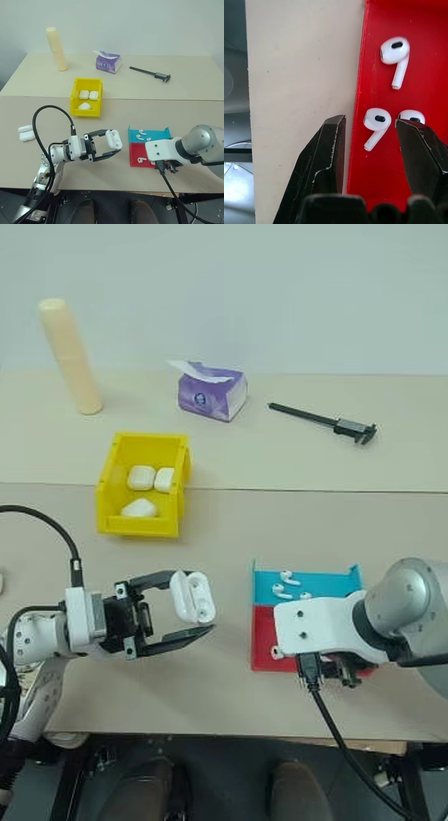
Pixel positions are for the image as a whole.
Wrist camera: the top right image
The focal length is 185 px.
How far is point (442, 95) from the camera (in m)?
0.13
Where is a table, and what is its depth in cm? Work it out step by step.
Location: (300, 70)
Endpoints: (250, 112), (353, 112)
Span in the image = 353 - 250 = 103 px
Actual span ≈ 6.7 cm
Depth = focal length × actual span / span in the image = 185 × 6.7 / 103 = 12.0 cm
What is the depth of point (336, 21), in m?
0.11
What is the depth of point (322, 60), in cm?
11.6
